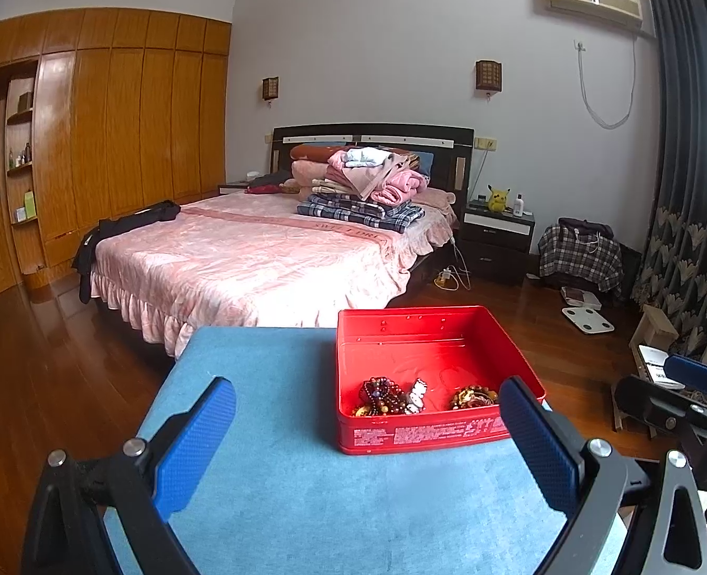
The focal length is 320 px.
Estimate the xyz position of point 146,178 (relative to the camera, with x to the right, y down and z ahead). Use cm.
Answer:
(-210.0, -110.3, 263.3)

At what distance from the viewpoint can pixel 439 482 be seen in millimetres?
292

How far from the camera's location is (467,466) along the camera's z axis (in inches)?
12.10

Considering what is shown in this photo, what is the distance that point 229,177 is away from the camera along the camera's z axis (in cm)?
352.1

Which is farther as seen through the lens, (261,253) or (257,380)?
(261,253)

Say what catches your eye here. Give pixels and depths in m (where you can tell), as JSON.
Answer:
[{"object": "polished wooden floor", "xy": [42, 368]}, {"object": "bed", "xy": [262, 263], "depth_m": 0.987}]

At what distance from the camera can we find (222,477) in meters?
0.287

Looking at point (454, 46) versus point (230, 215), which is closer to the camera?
point (230, 215)

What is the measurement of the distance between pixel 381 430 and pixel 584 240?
6.996 feet

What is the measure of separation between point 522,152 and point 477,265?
948 mm

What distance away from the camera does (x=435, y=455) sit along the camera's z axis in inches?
12.83

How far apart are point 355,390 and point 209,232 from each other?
1.191 meters

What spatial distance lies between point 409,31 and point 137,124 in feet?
8.621

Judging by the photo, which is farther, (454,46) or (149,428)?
(454,46)

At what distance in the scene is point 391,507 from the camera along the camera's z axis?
0.268m

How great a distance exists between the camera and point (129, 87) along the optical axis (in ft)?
6.776

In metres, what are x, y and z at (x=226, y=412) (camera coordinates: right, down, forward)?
(-0.044, 0.043, 0.099)

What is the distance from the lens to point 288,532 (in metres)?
0.237
